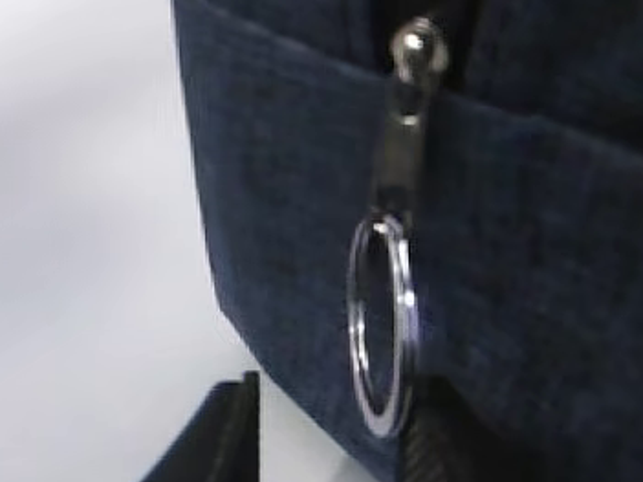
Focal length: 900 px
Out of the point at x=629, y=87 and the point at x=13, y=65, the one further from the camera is the point at x=13, y=65.
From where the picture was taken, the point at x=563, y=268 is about 107 millimeters away.
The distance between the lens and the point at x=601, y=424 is 113 millimeters.
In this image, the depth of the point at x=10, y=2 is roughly 341 millimeters.
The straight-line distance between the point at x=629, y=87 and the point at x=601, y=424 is 45 millimeters.
